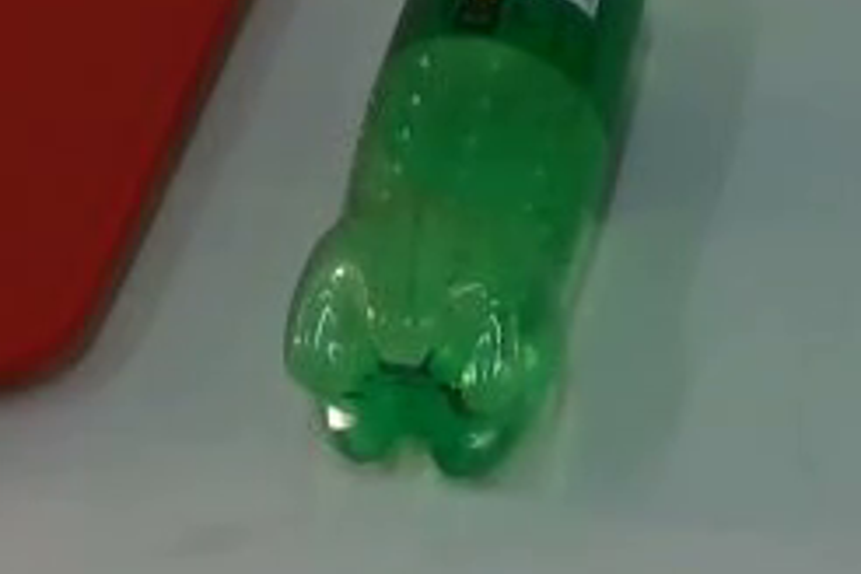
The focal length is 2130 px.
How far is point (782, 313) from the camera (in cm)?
54.0
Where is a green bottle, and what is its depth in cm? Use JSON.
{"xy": [432, 295], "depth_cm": 48.3}
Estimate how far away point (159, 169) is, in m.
0.575
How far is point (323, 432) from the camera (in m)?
0.520
